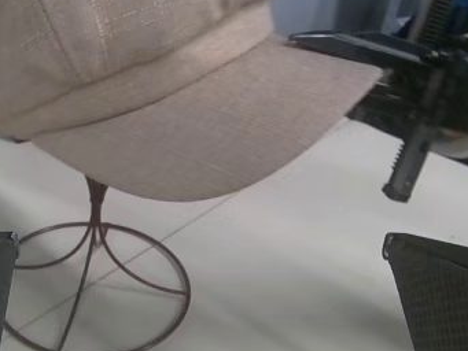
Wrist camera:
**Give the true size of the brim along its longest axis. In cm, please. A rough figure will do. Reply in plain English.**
Physically, the brim is about 13 centimeters in length.

